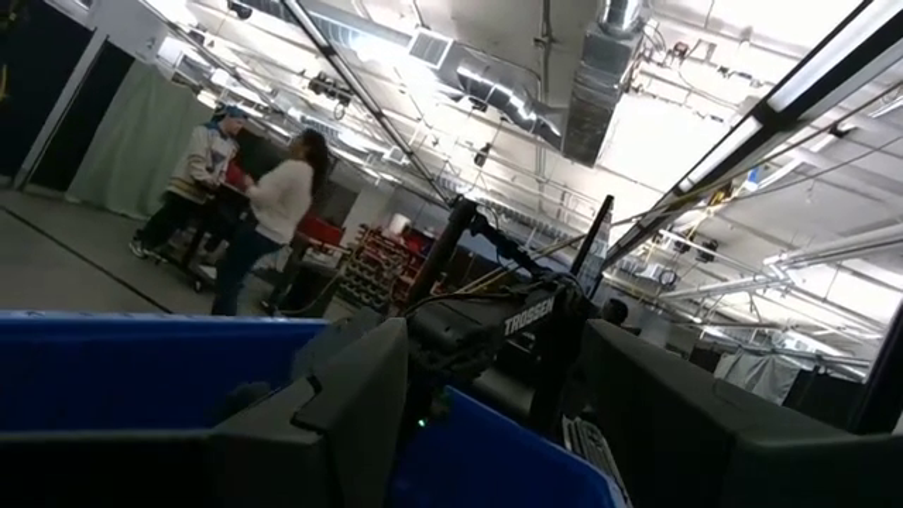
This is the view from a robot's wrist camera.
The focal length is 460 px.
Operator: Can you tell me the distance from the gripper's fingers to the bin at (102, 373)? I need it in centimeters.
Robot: 35.0 cm
